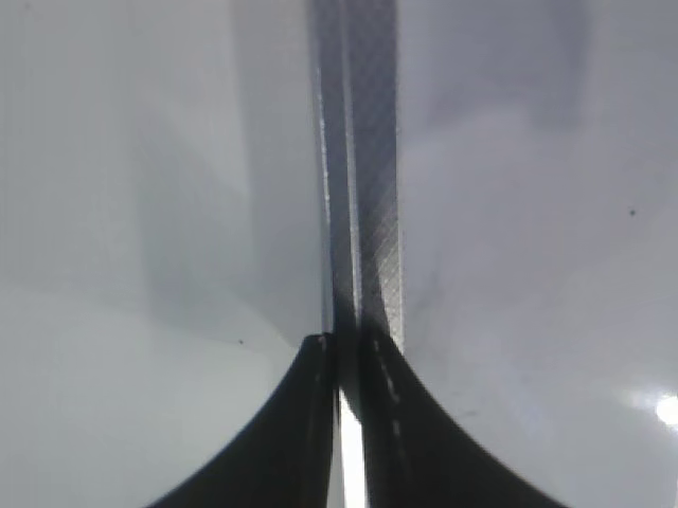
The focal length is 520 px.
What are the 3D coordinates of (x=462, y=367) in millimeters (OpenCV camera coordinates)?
(31, 33, 133)

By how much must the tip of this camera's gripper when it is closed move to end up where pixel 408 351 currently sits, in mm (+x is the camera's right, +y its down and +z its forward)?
(15, -3, 11)

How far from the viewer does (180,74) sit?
108 millimetres

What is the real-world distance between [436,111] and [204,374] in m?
0.083

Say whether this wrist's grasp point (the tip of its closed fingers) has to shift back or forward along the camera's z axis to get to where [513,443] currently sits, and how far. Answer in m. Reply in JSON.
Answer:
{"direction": "forward", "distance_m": 0.021}

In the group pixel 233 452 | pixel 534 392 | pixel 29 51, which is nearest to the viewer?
pixel 233 452

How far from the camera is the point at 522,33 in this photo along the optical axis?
11.1 cm

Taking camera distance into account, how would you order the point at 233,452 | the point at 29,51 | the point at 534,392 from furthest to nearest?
the point at 534,392 → the point at 29,51 → the point at 233,452

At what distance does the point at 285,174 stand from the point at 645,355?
0.105 m

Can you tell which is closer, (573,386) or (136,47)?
(136,47)

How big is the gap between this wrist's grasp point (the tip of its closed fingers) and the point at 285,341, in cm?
1.8

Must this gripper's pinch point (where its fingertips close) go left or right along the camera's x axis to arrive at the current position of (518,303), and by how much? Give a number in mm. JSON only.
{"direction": "right", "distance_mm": 42}

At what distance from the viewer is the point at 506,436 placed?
0.141m

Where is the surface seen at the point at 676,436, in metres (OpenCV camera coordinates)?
(0.095, 0.056, 0.147)

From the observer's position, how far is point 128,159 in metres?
0.112

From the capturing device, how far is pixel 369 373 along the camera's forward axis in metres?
0.099

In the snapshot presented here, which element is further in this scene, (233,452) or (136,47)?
(136,47)

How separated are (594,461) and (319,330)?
3.46 inches

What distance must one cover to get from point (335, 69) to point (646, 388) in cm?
11.7

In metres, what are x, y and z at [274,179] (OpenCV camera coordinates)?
(-0.014, -0.013, 0.116)

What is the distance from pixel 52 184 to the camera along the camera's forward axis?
0.112m

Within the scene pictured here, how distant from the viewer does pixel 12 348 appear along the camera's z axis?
122 mm

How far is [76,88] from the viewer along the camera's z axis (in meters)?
0.107

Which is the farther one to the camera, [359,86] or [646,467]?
[646,467]

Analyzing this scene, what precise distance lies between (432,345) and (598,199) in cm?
5.3

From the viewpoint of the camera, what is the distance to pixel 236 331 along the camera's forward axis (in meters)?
0.126

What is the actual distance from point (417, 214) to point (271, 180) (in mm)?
34
